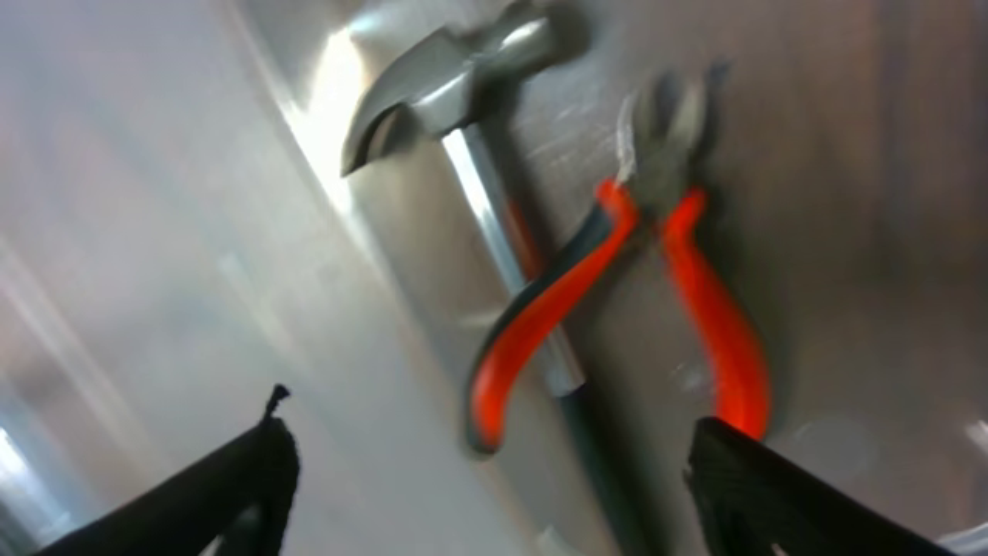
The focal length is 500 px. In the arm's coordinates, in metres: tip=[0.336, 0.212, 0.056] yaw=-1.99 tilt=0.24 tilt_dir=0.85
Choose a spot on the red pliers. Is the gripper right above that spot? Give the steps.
Red pliers: at (646, 198)
Where the gripper would land: (529, 343)
Offset right in the image ≈ 0.028 m
Offset up in the image ≈ 0.039 m
Image right, in the arm's axes = (cos(yaw), sin(yaw)) = (cos(-1.99), sin(-1.99)) = (-0.407, -0.913)
Image up, in the arm's axes = (-sin(yaw), cos(yaw)) = (0.913, -0.407)
Move = offset right × image right + offset up × image up = 0.028 × (-0.407, -0.913) + 0.039 × (0.913, -0.407) = (0.024, -0.041) m
New position = tip + move = (0.336, 0.212) + (0.024, -0.041) = (0.360, 0.171) m
Distance to move = √(0.024² + (-0.041)²) = 0.048 m
Lined up (within 0.02 m)? 0.048 ≥ 0.02, so no
